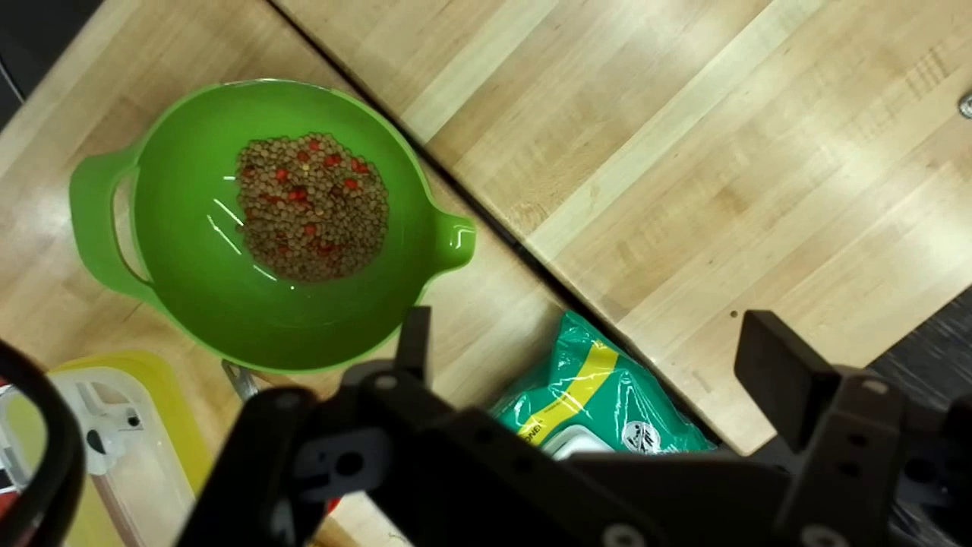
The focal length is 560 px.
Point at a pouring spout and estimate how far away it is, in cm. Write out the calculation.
Pixel: (455, 247)
Opposite edges: (454, 268), (456, 216)
Apparent size = √((456 - 454)² + (268 - 216)²) = 52 px
Physical size ≈ 3.4 cm
Depth = focal length · physical size / apparent size = 560 · 3.4 / 52 = 36.6 cm
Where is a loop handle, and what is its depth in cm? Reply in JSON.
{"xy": [92, 216], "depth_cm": 33.4}
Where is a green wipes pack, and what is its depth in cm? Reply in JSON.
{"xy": [653, 396], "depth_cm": 43.3}
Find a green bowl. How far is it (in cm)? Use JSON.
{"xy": [183, 229], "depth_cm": 36.9}
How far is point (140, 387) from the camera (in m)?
0.397
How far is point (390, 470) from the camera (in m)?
0.116
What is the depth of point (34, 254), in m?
0.422
